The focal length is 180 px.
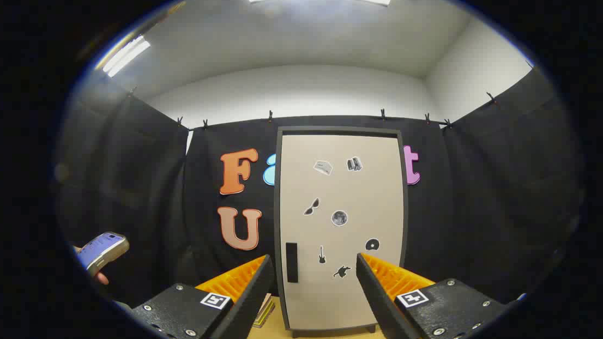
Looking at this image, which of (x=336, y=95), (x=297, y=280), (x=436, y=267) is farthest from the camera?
(x=336, y=95)

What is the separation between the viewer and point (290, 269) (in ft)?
1.177

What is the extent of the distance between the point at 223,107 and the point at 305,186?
159.1 cm

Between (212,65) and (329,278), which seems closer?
(329,278)

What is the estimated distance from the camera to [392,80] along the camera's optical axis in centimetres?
155.6

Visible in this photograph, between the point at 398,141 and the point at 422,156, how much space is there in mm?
701

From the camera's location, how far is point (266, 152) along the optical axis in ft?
3.351

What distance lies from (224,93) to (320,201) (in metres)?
1.817

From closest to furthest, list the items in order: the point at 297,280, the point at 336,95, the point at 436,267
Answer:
1. the point at 297,280
2. the point at 436,267
3. the point at 336,95

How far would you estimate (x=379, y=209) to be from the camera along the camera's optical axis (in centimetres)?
41.0

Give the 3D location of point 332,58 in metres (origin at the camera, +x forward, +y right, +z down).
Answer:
(1.578, 0.311, -1.421)

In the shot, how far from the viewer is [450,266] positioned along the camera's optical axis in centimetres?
66.8

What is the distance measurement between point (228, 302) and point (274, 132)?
1073 millimetres

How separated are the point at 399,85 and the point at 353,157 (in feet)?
5.790

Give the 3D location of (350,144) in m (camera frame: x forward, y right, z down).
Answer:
(0.461, 0.130, -0.078)

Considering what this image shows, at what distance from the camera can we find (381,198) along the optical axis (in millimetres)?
417

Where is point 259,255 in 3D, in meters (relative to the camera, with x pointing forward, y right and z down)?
(0.834, -0.235, 0.520)

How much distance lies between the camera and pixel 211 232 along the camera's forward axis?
0.904 meters

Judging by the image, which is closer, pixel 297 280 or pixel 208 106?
pixel 297 280

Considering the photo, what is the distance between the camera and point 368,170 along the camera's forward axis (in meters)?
0.438

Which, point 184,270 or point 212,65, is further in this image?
point 212,65

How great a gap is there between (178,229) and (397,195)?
3.753ft

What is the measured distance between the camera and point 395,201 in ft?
1.350
